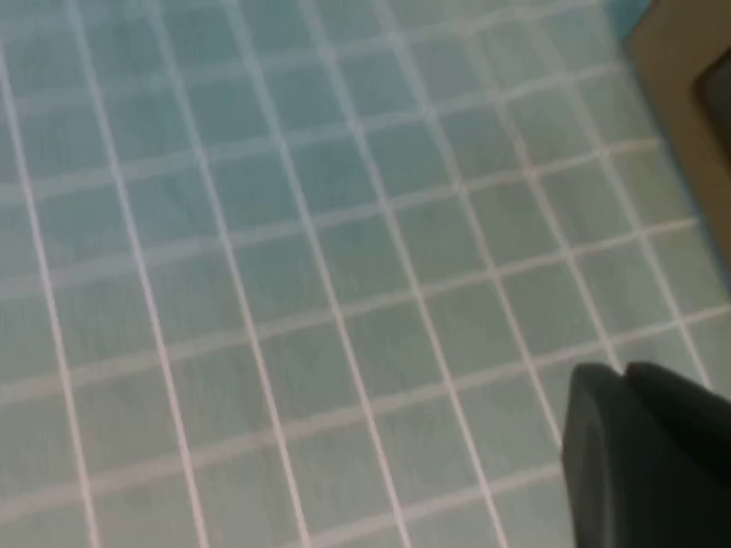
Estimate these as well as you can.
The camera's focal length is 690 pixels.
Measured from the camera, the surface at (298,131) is 0.348 metres away.
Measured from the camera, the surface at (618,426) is 0.088 metres away.
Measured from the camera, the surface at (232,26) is 0.362 metres away.
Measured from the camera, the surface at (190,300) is 0.313 metres away.
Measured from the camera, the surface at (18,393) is 0.291 metres away.
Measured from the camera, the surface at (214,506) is 0.286 metres away.
